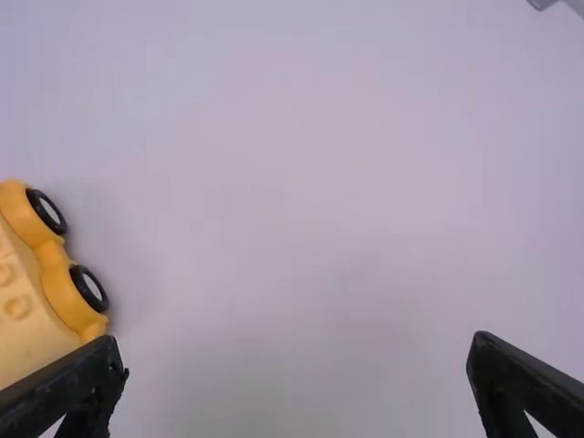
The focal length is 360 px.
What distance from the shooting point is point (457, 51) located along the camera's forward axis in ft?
0.888

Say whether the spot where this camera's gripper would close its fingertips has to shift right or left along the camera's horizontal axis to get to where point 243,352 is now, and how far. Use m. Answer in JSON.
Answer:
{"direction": "left", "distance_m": 0.027}

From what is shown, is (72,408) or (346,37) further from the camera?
(346,37)

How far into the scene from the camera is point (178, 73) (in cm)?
23.5

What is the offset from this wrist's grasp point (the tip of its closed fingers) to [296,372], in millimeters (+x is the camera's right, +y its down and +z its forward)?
(1, 44, 93)

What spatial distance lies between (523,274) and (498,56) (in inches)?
6.72

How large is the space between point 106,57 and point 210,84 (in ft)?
0.230

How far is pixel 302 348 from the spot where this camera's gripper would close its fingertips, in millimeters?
102

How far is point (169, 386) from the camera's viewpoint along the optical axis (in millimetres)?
179

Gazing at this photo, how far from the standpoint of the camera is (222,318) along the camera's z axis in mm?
192

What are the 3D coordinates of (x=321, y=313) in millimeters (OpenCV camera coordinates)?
(16, 50, 198)

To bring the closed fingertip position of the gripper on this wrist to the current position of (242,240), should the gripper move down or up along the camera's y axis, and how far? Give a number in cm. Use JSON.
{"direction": "up", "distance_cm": 2.5}

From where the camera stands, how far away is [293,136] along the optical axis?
230 millimetres

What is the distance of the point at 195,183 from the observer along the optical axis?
8.38 inches

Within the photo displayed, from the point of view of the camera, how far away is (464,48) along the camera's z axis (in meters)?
0.272

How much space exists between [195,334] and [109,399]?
100mm

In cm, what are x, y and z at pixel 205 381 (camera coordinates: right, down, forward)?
(-4.4, 8.1, 18.1)

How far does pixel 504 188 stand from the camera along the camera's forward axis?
238 mm

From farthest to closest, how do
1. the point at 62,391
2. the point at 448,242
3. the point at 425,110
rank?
the point at 425,110 → the point at 448,242 → the point at 62,391

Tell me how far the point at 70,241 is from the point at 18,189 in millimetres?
37

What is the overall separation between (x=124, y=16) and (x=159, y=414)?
0.824 feet

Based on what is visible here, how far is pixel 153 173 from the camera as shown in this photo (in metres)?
0.212

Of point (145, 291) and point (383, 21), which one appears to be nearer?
point (145, 291)

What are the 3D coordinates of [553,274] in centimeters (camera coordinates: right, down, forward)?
(16.3, 3.2, 22.3)

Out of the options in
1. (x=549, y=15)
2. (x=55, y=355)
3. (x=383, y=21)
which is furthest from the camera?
(x=549, y=15)

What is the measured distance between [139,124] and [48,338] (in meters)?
0.131
